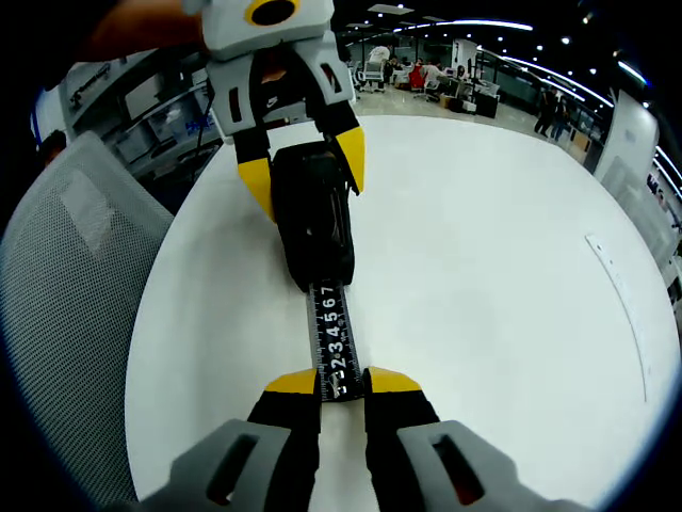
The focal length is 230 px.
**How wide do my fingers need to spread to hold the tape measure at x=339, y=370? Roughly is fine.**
Looks like 2 cm.

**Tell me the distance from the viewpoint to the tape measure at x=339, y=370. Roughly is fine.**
11 cm or so.

